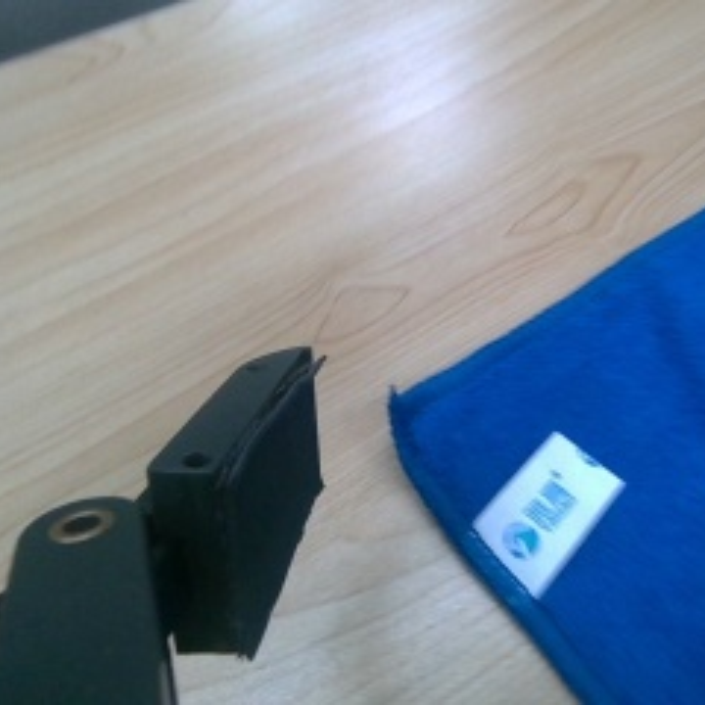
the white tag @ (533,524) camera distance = 15.0 cm
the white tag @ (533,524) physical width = 2.0 cm
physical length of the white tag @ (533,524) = 3.4 cm
